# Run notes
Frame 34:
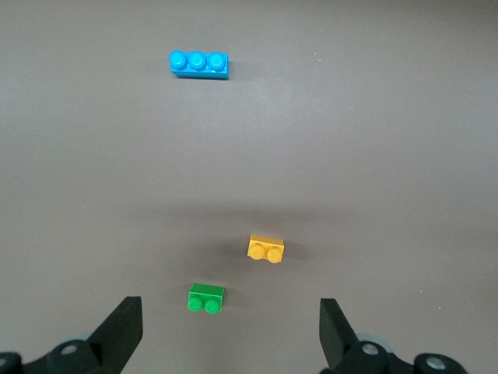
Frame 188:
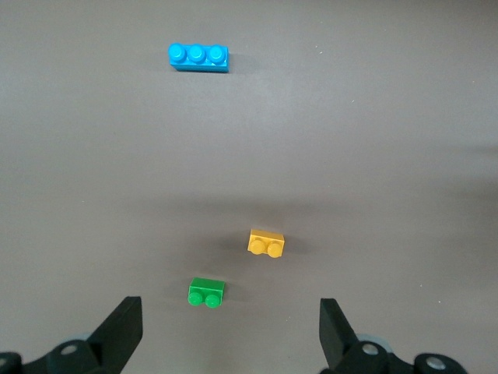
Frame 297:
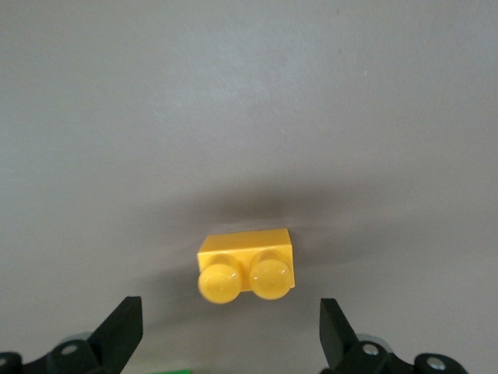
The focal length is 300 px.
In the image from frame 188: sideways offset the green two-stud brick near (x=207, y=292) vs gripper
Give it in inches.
2.8 to the left

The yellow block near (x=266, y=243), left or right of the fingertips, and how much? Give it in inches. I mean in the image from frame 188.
1.4 to the right

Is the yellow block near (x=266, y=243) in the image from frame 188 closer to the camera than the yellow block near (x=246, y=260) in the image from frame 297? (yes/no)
no

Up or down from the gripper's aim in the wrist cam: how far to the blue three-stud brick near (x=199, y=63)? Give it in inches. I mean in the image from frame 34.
9.4 up

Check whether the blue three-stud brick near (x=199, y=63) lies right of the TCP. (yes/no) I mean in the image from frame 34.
no

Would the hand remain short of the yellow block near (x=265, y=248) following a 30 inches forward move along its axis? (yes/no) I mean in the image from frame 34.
no

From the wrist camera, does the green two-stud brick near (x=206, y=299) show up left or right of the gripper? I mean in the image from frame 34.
left

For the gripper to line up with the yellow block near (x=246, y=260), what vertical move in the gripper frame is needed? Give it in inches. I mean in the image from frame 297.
0.5 up

